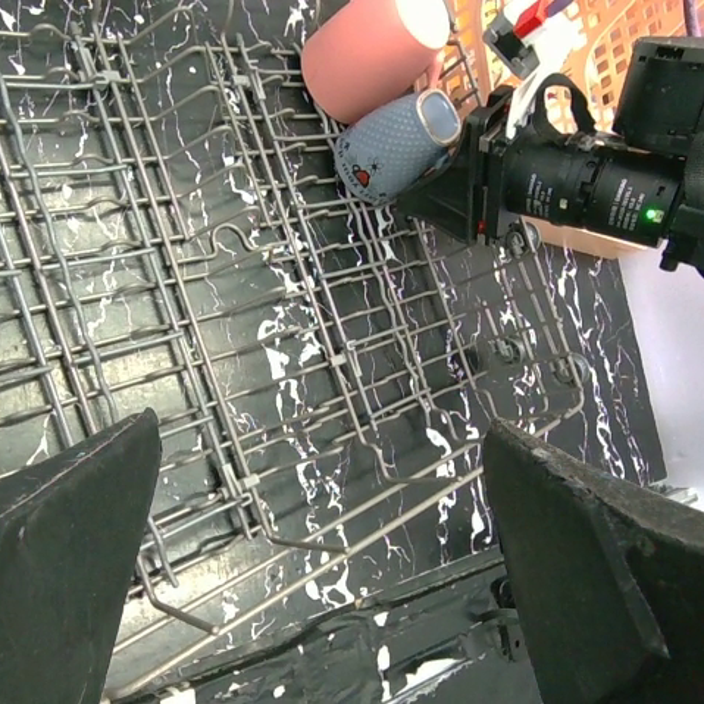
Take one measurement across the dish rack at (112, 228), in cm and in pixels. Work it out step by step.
Physical size ≈ 45.5 cm
Opposite edges: (221, 28), (227, 646)
Apparent size = √((227 − 221)² + (646 − 28)²) = 618 px
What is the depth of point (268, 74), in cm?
47.0
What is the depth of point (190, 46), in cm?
43.6
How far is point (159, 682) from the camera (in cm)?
34.3
